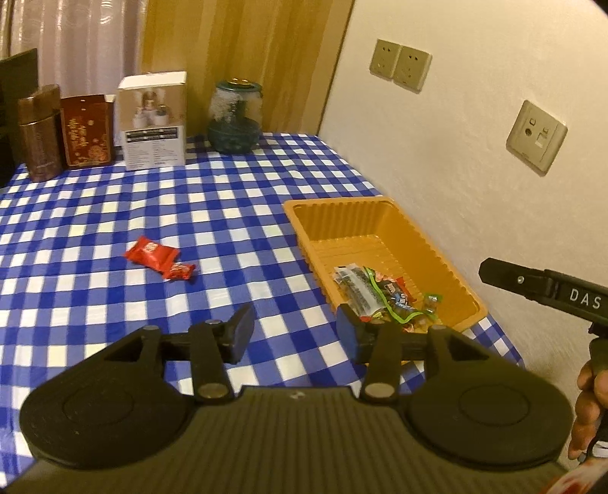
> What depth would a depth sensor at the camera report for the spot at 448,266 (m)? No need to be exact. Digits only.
0.38
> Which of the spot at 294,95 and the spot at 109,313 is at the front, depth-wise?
spot at 109,313
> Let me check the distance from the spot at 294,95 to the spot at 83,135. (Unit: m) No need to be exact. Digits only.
0.54
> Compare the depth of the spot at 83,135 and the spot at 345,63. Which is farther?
spot at 345,63
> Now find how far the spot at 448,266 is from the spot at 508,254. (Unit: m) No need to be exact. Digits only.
0.12
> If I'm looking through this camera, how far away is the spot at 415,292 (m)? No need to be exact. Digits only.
0.41
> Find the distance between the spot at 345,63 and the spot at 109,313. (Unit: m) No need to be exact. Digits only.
0.76
